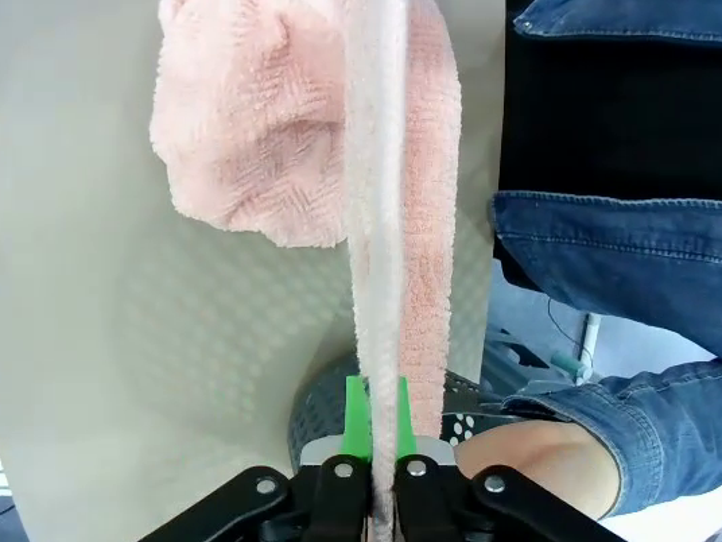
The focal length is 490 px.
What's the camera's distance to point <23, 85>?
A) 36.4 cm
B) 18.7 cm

A)

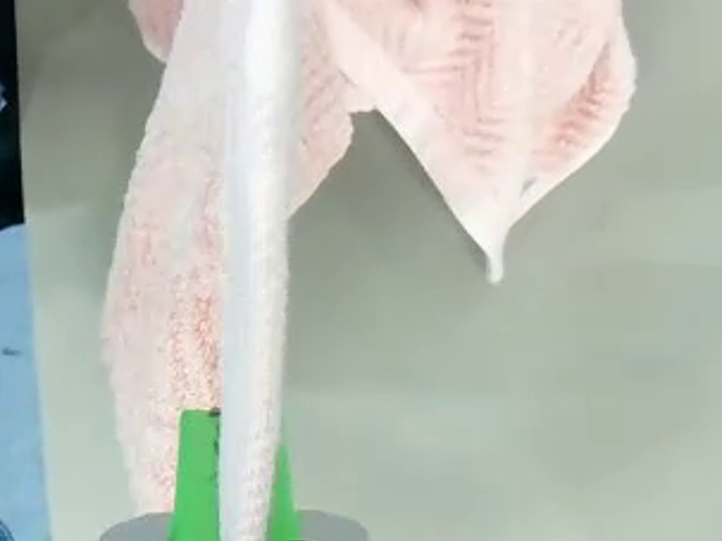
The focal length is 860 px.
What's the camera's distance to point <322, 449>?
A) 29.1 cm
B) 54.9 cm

B)

